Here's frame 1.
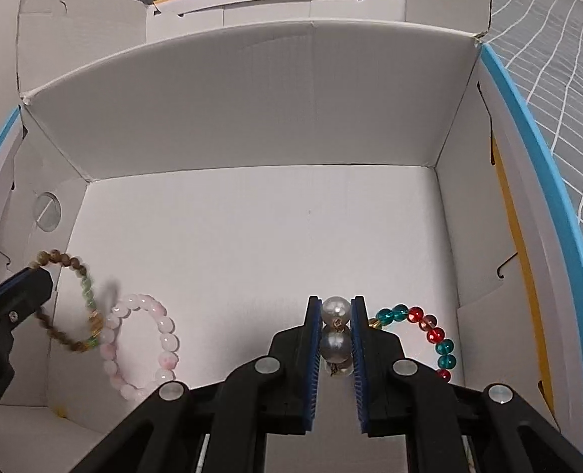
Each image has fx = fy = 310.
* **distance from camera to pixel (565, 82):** 29.2 centimetres
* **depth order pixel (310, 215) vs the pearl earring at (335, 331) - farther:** pixel (310, 215)
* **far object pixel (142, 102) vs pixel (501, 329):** pixel (142, 102)
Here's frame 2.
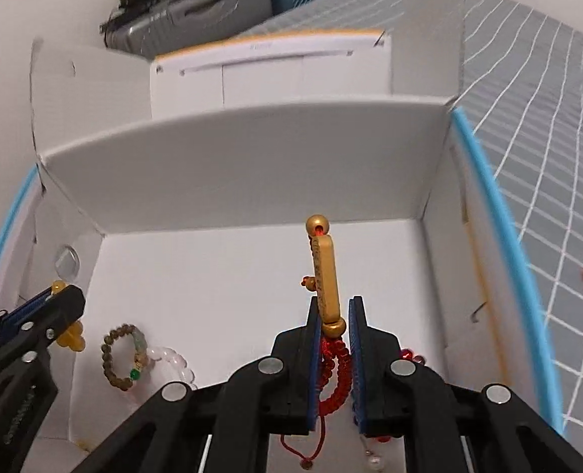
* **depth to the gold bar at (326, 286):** 9.9 centimetres
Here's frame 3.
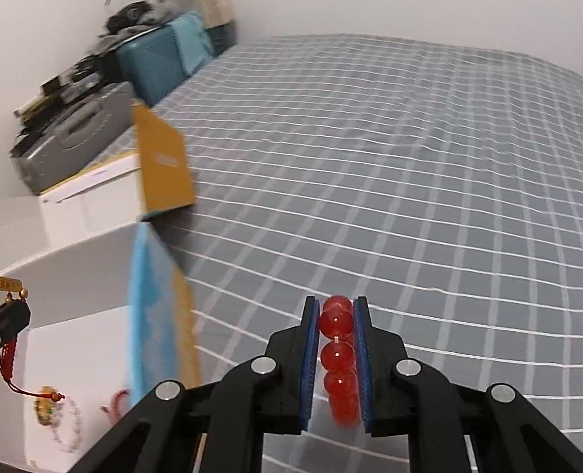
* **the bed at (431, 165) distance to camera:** 46.3 centimetres
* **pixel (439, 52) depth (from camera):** 74.2 centimetres
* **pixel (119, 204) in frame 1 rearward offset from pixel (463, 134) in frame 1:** 8.6 centimetres
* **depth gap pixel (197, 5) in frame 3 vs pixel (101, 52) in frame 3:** 14.8 centimetres
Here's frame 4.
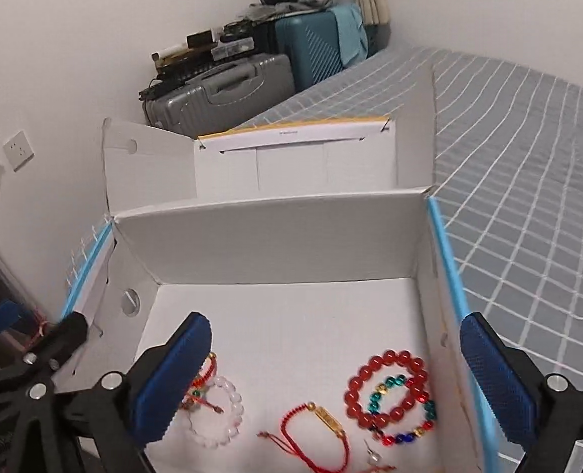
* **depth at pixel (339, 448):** 21.4 centimetres
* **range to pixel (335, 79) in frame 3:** 74.9 centimetres
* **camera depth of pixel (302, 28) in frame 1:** 13.3 centimetres
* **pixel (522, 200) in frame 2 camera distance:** 24.9 centimetres
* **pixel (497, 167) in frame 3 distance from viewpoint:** 43.7 centimetres
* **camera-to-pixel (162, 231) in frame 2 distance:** 28.4 centimetres
